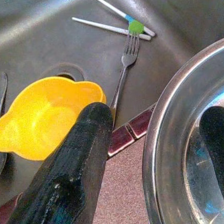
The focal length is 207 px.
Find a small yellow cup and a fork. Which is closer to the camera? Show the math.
Small yellow cup: at (43, 117), depth ≈ 27.0 cm
Fork: at (125, 66), depth ≈ 32.9 cm
Compare the depths: 27.0 < 32.9
Answer: small yellow cup
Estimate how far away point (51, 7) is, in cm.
36.3
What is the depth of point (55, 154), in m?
0.068
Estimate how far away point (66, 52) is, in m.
0.358
